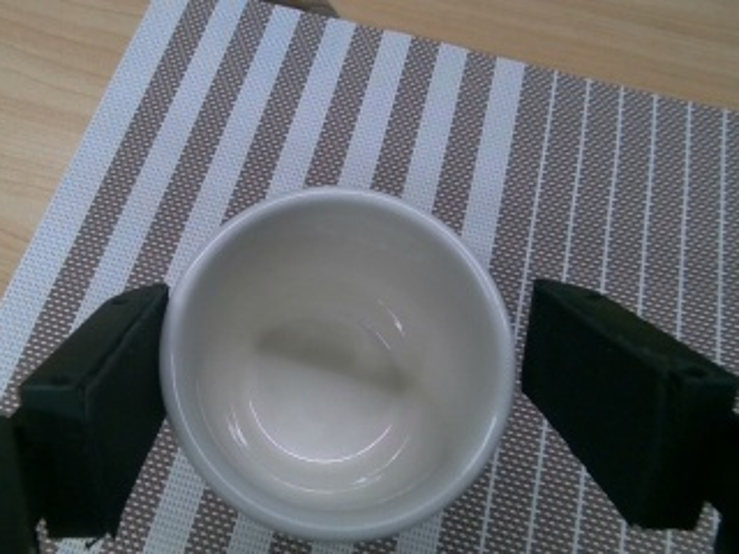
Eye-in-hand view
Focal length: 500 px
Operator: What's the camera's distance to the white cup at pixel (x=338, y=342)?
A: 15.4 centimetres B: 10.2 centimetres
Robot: B: 10.2 centimetres
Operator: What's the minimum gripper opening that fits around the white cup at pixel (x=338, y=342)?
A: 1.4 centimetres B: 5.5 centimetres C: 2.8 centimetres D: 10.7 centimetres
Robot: B: 5.5 centimetres
